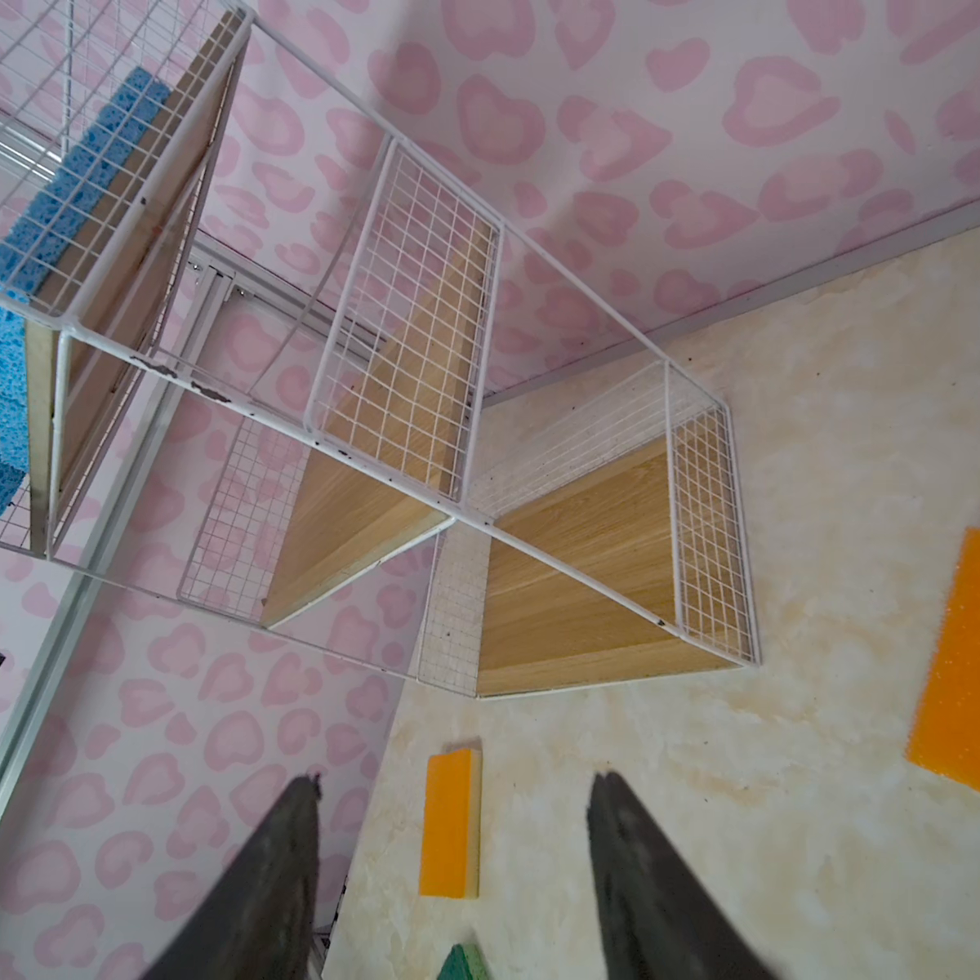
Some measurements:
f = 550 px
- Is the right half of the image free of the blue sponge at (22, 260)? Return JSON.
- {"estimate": "yes"}
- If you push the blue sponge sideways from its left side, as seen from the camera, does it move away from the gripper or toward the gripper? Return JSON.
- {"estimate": "toward the gripper"}
